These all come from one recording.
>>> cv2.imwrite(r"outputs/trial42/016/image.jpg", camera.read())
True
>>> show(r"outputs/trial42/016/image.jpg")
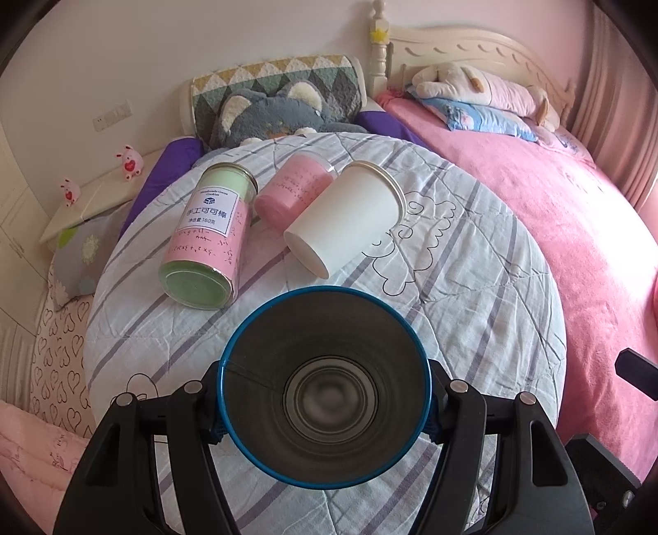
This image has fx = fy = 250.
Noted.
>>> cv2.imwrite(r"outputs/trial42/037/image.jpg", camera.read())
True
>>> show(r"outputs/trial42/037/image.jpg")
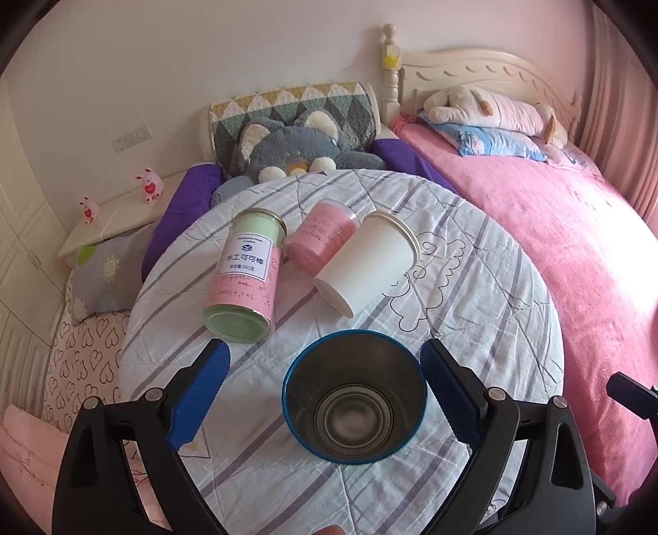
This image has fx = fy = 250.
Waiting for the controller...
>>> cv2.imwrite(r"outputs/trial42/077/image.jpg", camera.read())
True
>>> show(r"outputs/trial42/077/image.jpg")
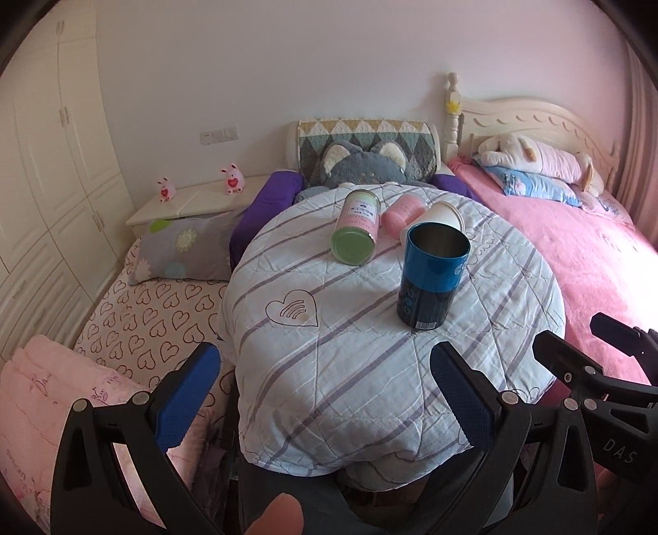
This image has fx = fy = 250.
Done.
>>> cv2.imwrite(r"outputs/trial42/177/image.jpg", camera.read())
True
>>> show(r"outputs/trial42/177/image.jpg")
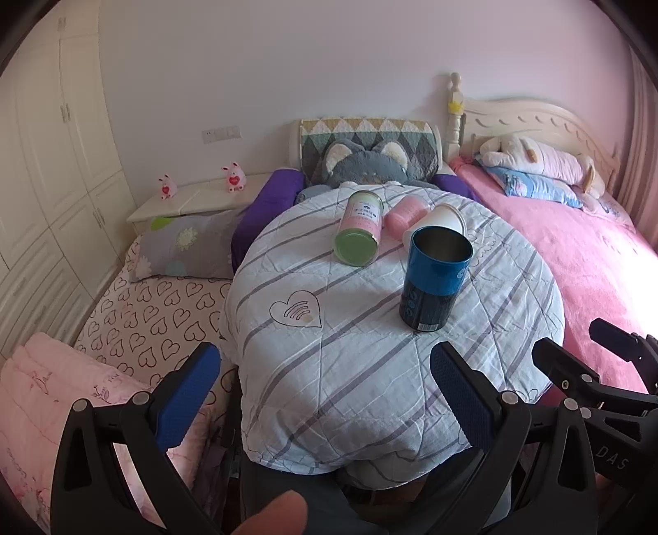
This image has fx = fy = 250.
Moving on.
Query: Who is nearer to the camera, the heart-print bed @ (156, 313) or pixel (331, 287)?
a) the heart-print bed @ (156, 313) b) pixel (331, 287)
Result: b
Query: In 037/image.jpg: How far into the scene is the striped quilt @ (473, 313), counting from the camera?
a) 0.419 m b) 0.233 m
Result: b
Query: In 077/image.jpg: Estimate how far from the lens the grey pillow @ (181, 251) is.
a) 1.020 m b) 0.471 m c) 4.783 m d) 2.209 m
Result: a
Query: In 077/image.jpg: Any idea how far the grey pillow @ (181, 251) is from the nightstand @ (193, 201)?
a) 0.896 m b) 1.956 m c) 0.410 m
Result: c
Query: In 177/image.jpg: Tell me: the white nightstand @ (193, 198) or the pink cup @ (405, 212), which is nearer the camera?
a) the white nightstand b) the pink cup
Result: b
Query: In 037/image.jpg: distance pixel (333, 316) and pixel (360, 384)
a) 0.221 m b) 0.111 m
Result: b
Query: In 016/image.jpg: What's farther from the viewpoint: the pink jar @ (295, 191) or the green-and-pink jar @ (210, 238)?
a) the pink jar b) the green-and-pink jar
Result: a
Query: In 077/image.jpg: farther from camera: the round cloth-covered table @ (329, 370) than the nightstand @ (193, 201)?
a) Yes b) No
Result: b
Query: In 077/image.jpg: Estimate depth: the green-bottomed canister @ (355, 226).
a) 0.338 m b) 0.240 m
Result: a
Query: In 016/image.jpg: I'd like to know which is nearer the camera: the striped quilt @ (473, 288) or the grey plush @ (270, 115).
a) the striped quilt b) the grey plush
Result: a
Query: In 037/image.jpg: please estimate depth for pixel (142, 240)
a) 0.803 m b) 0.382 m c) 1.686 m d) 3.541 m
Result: a
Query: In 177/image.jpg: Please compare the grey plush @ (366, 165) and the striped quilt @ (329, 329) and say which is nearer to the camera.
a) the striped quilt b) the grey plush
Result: a
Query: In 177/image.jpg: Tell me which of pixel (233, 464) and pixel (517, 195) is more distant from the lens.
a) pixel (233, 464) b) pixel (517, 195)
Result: b
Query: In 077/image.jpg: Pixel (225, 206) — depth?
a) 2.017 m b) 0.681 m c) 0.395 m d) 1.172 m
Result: d
